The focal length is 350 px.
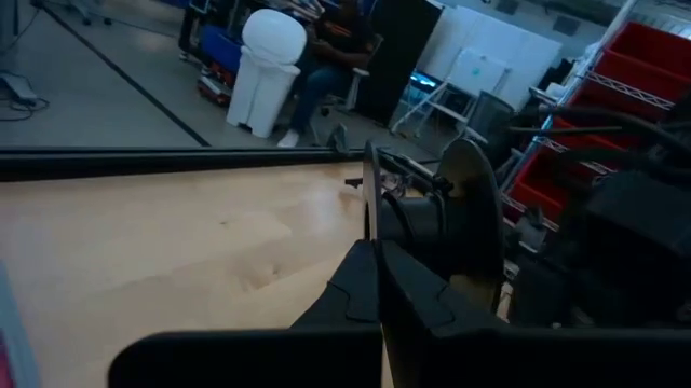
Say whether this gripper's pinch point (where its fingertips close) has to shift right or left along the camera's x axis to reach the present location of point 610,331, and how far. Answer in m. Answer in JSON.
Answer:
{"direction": "right", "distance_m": 0.018}

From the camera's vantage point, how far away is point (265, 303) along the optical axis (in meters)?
0.261

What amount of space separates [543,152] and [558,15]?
11.544ft

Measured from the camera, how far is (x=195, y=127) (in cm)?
244.7

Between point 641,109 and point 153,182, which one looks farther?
point 641,109

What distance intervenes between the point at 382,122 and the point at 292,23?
5.692 ft

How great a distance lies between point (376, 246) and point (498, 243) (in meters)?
0.044

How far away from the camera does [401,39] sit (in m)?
3.592

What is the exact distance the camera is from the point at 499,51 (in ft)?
13.149

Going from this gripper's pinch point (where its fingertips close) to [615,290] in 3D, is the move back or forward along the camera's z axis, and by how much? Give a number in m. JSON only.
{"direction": "forward", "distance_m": 0.085}

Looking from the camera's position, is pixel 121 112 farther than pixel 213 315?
Yes

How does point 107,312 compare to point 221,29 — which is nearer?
point 107,312

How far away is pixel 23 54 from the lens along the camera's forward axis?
2.284m

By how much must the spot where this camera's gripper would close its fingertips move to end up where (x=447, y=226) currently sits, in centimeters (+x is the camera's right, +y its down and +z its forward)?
(2.7, -0.8, 2.2)

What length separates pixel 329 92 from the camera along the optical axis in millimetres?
2829

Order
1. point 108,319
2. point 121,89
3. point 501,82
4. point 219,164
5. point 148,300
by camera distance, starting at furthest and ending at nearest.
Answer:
point 501,82
point 121,89
point 219,164
point 148,300
point 108,319

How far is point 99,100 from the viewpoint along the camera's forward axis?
218.9 cm

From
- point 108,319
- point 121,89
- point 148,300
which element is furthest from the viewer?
point 121,89

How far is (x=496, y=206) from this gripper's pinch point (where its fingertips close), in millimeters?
44

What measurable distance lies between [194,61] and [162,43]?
572 mm

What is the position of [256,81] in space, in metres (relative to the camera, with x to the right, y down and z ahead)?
(-0.684, -0.866, 2.609)

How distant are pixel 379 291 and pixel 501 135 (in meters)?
3.360

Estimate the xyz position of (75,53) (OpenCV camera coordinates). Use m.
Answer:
(-2.115, -1.115, 2.679)

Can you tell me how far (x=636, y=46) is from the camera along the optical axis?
1.494m

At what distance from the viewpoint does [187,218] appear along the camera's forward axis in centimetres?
30.8

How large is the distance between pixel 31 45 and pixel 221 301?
3.295 meters

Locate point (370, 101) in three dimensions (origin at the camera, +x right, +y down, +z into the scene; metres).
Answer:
(0.253, -1.041, 3.823)
